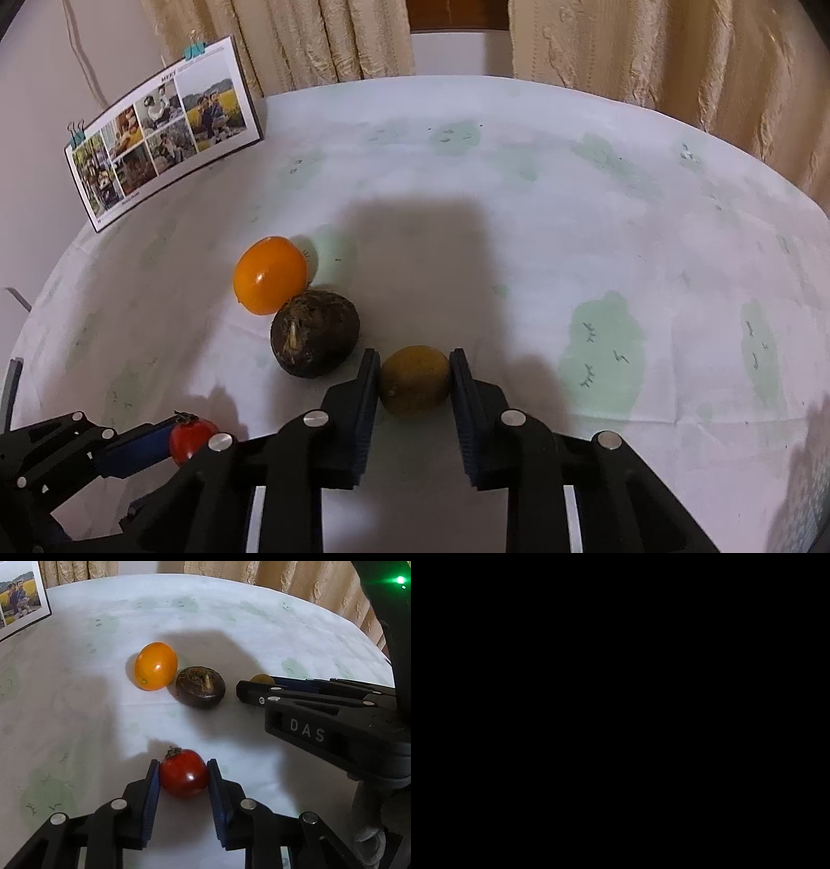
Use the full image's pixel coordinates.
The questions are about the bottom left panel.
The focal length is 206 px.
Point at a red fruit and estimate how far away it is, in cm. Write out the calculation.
Location: (184, 778)
Edge pixels: (159, 772), (207, 772)
Apparent size = 207 - 159 = 48 px
Real size ≈ 2.7 cm
Distance = focal length · real size / apparent size = 206 · 2.7 / 48 = 11.6 cm
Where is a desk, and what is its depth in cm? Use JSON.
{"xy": [51, 726], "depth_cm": 14.0}
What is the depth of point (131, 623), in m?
0.25
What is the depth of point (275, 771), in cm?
13.7
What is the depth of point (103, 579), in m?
0.29
